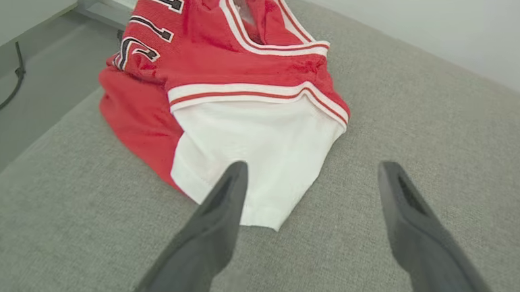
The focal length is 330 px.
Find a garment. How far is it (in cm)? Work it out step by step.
Pixel: (229, 71)
Opposite edges: (125, 28), (328, 151)
Span in pixels = √((328 − 125)² + (151 − 28)²) = 237 px
True span ≈ 20.6 cm
Distance from the camera = focal length × true span / span in pixels = 330 × 20.6 / 237 = 28.7 cm
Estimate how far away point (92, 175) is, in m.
0.245
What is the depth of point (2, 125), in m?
0.619
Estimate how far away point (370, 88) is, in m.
0.346
